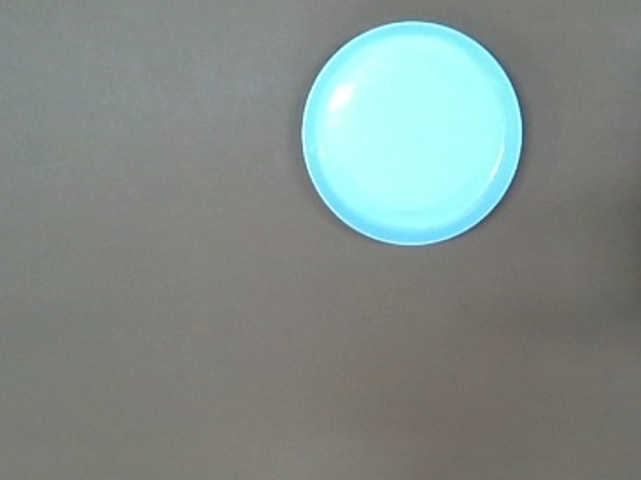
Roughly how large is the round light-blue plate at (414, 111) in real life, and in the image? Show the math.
Physical span: about 18.5 cm
Edge pixels: (412, 21), (412, 244)
Span in pixels = 244 - 21 = 223 px
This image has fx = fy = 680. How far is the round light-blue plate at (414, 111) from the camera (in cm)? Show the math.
Distance from the camera = focal length * physical span / span in pixels = 680 * 18.5 / 223 = 56.4 cm
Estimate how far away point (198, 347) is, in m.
0.64
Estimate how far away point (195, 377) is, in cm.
64.5
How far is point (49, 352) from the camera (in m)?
0.64
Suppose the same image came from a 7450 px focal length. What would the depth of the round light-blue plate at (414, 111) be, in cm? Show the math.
Distance from the camera = focal length * physical span / span in pixels = 7450 * 18.5 / 223 = 618.0 cm
